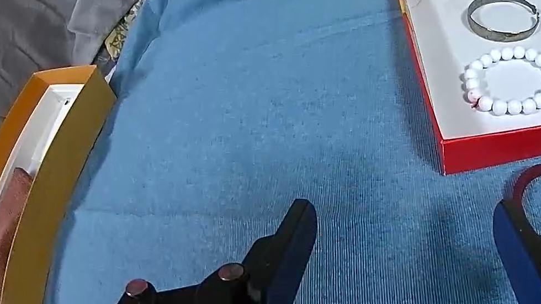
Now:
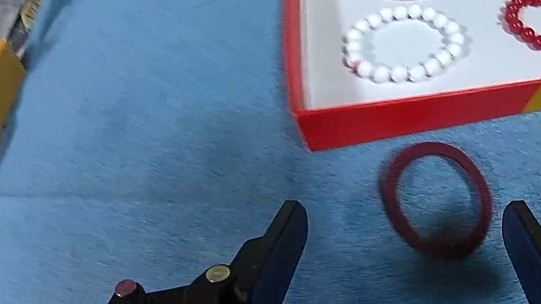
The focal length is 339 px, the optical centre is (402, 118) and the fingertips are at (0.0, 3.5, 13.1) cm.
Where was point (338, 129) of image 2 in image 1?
[470, 155]
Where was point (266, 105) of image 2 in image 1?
[395, 134]
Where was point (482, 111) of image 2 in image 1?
out of view
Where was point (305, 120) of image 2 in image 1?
[445, 147]
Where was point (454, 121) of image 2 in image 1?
out of view
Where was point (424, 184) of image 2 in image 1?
out of view
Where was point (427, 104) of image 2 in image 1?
out of view
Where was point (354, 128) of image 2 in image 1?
[483, 154]
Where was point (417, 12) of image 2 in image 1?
[520, 53]
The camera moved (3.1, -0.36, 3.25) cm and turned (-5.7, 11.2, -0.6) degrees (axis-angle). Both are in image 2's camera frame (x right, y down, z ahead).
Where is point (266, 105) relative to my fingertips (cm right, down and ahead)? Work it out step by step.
Same point in image 1: (395, 134)
Lens distortion: too large to triangulate
Depth ≈ 17.9 cm
Right of the camera ≈ -7.6 cm
Down from the camera ≈ -0.7 cm
From the fingertips = (right, down, depth) − fingertips = (-7.6, -0.7, 17.9) − (0.0, 3.5, 13.1) = (-7.6, -4.2, 4.8) cm
Between the fingers? no
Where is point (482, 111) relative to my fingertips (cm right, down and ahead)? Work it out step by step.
Same point in image 1: out of view, so can't triangulate
Depth ≈ 16.4 cm
Right of the camera = (x − centre x) × depth ÷ focal length = (482 − 402) × 16.4 ÷ 339 = 3.9 cm
Down from the camera = (y − centre y) × depth ÷ focal length = (111 − 118) × 16.4 ÷ 339 = -0.3 cm
From the fingertips = (right, down, depth) − fingertips = (3.9, -0.3, 16.4) − (0.0, 3.5, 13.1) = (3.9, -3.8, 3.3) cm
Between the fingers? no
